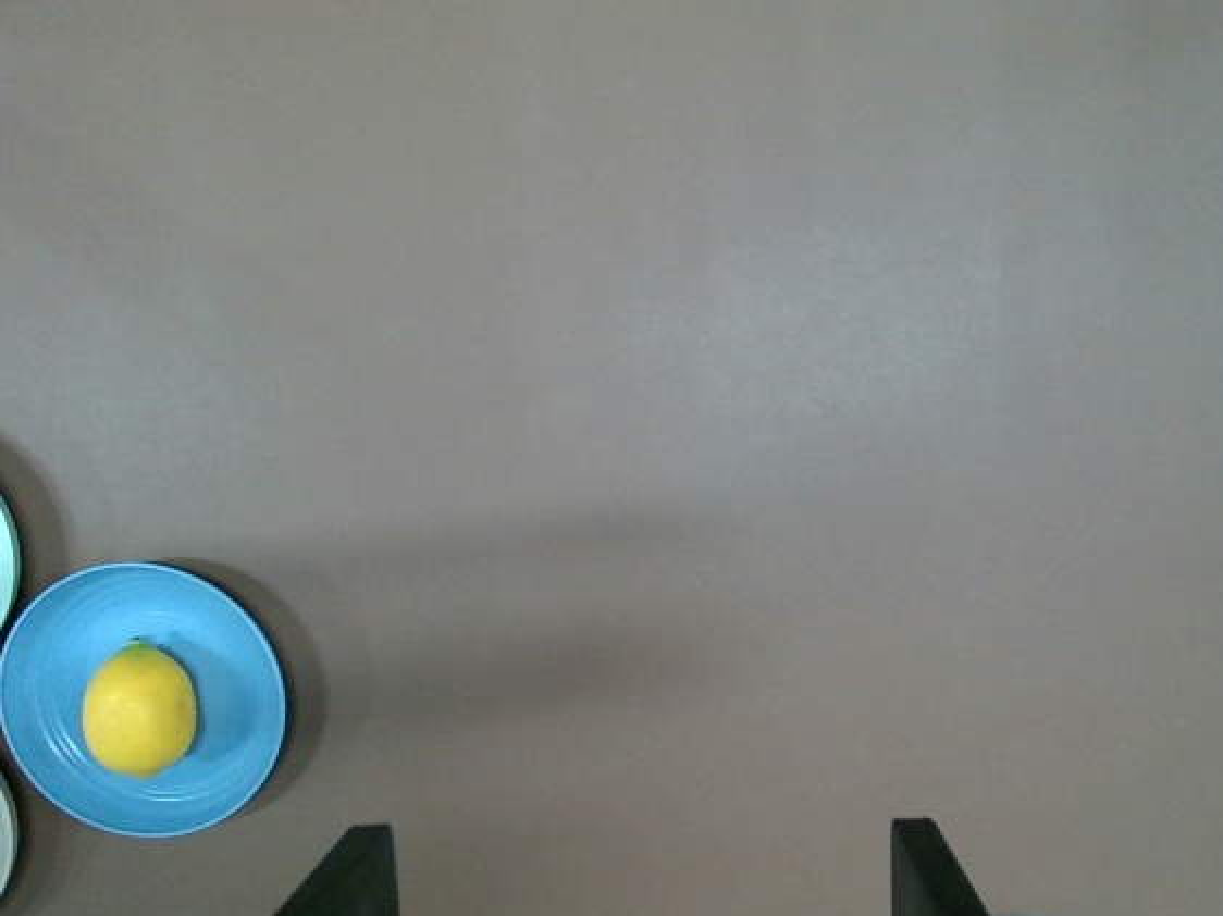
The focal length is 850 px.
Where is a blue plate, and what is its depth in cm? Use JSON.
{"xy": [238, 653], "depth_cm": 59.0}
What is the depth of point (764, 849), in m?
0.62
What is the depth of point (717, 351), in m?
0.58
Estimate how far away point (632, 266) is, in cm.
56.9
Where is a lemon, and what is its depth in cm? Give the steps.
Position in the image: (142, 712)
Endpoints: (97, 670), (183, 756)
Size in the image = sqrt((183 - 97)^2 + (756 - 670)^2) = 122 px
Real size ≈ 7.9 cm
Distance = focal length * real size / size in the image = 850 * 7.9 / 122 = 55.0 cm
